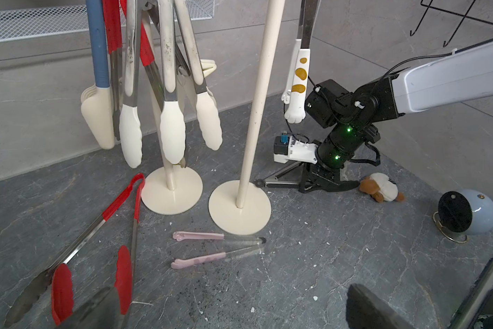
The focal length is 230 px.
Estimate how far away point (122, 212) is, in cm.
49.6
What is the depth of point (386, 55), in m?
0.652
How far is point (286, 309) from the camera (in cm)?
39.3
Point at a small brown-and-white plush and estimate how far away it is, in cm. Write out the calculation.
Pixel: (378, 184)
Opposite edges: (365, 177), (401, 201)
Size in the image = √((401 - 365)² + (201 - 177)²) = 43 px
Physical size ≈ 10.0 cm
Distance = focal length · physical size / size in the image = 230 · 10.0 / 43 = 53.5 cm
